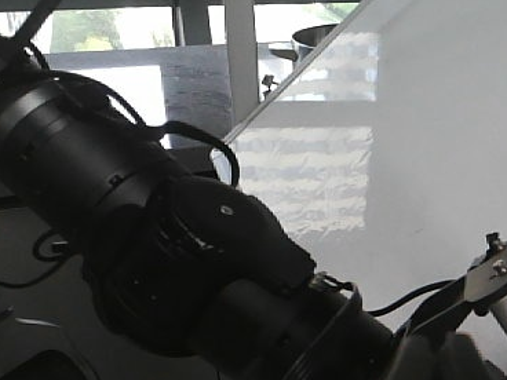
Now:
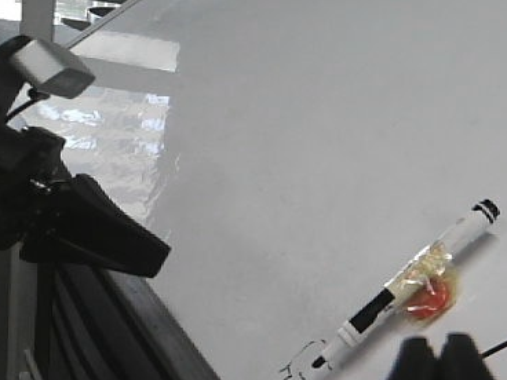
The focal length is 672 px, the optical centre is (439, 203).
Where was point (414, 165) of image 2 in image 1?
out of view
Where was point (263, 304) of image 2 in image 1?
out of view
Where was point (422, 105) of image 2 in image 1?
out of view
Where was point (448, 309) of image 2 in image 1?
out of view
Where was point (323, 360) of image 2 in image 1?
out of view
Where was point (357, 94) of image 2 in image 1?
out of view
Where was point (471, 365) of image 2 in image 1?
on the gripper
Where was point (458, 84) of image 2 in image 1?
out of view
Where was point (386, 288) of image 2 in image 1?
out of view
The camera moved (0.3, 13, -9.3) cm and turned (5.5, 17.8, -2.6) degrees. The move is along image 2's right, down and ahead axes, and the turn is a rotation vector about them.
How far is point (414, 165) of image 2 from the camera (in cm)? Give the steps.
In image 1: out of view, so can't triangulate
Estimated depth ≈ 48.6 cm
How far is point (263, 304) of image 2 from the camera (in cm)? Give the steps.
In image 1: out of view, so can't triangulate
Estimated depth ≈ 44.5 cm
